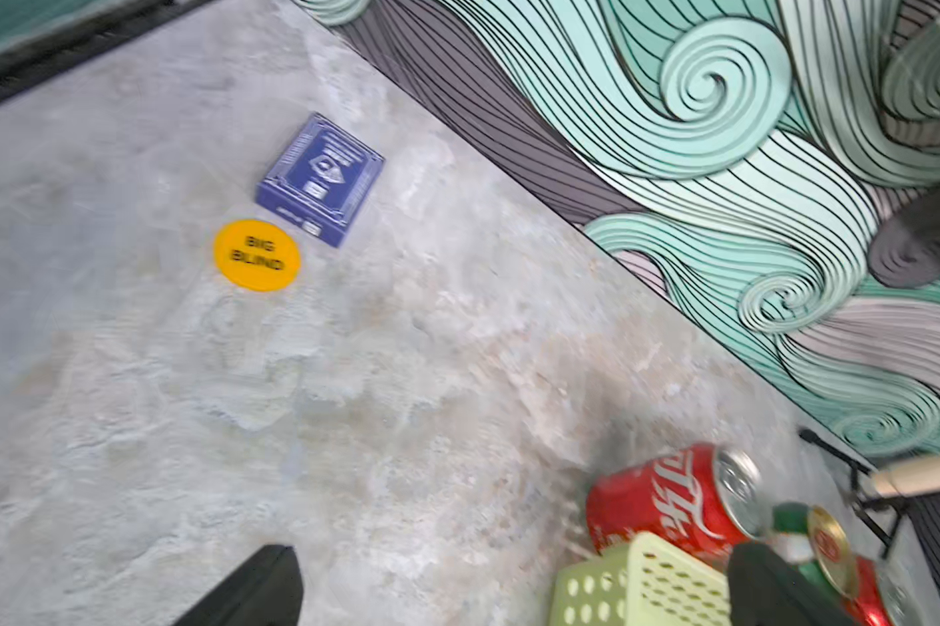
L/R offset from the fingertips to the blue box at x=314, y=189 (centimetres): 13.6 to the left
the pale yellow-green basket at x=674, y=605 forward distance from tips along the tool axis (centimetres): 12.8
fingertip approach distance the blue box at x=314, y=189 (centimetres): 24.9
vertical fingertip jog to the pale yellow-green basket at x=674, y=605 in wrist frame (centimetres): 22.1 down
the blue box at x=314, y=189 above/below tool axis (wrist cam) (centimetres): 1.9 up
